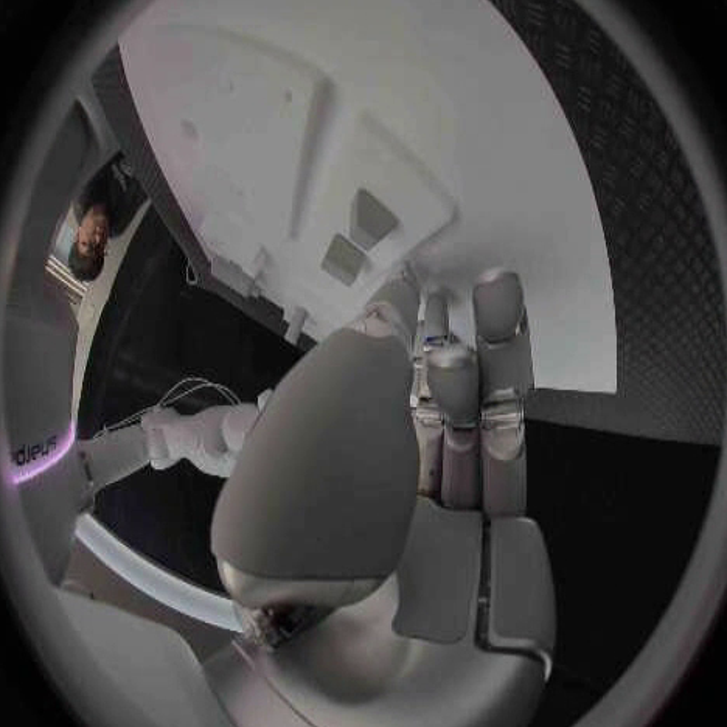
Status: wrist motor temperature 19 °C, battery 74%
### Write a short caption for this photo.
A grey robotic hand reaches toward a pale surface in a round fisheye view.

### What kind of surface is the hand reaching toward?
It is a smooth, pale surface with a curved edge, next to a dark textured area.

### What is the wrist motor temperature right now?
The wrist motor temperature is 19 °C.

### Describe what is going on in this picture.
A grey robotic hand with jointed fingers fills the foreground, with its thumb close to the camera. Beyond it is a pale surface with a raised white shape bearing two small grey patches. On the left are part of a robot's body with a glowing purple strip, another robot arm or hand, and a person in the background.

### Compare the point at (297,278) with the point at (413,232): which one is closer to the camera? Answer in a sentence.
The point at (413,232) is closer to the camera.

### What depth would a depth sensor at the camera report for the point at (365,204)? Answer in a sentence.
That's 8 cm.

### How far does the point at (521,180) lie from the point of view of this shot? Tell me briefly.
Looks like 5 cm.

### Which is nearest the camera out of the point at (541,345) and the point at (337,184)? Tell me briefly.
The point at (337,184), by the look of it.

